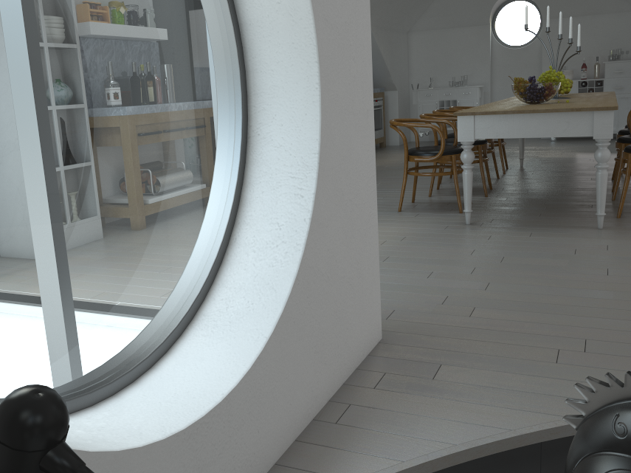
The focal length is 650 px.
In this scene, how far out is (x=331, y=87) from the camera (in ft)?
6.87

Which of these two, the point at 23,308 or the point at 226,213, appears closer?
the point at 226,213

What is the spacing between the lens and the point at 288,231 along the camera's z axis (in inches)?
78.6

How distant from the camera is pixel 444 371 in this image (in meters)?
2.35

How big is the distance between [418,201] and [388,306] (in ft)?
9.20

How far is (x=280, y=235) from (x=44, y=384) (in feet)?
56.4

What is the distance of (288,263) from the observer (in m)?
1.94

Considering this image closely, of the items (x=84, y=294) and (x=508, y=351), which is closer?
(x=508, y=351)

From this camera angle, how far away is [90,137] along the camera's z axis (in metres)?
34.7

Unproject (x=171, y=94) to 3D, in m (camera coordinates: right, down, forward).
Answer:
(-7.76, -7.64, 34.90)

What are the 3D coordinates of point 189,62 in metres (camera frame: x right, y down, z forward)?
(-6.75, -9.32, 34.61)

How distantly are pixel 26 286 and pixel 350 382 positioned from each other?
18106 millimetres

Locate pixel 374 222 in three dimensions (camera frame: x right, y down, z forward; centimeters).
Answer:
(23, -5, 254)

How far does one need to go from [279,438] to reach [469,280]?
5.98 ft

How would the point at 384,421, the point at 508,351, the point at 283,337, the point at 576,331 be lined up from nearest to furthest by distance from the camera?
the point at 283,337
the point at 384,421
the point at 508,351
the point at 576,331

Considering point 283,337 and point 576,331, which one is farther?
point 576,331

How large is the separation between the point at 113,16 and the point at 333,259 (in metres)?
35.4

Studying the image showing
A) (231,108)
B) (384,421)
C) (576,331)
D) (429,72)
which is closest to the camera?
(384,421)

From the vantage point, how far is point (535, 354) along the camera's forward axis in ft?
8.06

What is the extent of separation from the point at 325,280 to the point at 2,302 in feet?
59.8

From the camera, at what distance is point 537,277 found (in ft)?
11.1

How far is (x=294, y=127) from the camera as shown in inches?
81.2

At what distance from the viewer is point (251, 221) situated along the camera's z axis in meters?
2.06
